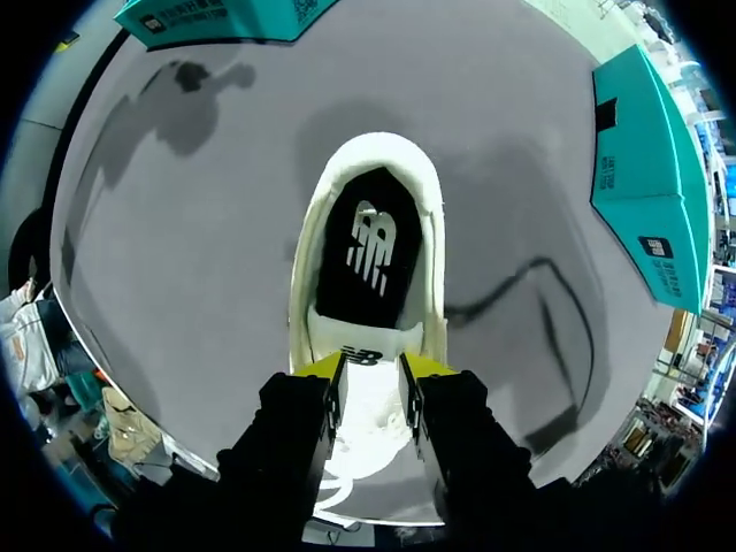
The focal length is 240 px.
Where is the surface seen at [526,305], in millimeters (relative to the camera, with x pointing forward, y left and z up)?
(216, -159, -42)

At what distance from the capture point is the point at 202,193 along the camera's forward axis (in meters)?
0.194

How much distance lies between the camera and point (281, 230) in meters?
0.201

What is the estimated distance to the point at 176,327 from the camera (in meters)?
0.207

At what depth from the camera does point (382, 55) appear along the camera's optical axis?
0.184 metres

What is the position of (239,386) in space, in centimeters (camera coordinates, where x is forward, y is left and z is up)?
(21.6, 14.8, -13.5)

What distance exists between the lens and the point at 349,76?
187mm

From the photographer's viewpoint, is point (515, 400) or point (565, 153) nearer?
point (565, 153)

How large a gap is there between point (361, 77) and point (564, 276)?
30.2 centimetres

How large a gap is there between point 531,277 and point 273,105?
0.313 m

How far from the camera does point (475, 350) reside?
0.219m

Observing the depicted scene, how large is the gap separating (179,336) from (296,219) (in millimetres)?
200

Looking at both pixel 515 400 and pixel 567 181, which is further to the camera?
pixel 515 400

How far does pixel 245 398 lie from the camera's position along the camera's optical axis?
0.716ft

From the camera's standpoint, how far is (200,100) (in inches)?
7.08

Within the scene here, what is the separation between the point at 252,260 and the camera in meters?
0.203

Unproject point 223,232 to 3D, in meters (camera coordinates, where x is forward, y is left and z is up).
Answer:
(0.199, 0.142, 0.031)

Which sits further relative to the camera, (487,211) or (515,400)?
(515,400)

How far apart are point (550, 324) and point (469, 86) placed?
0.276 metres

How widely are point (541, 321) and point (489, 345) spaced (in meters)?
0.071

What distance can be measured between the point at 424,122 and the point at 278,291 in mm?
204
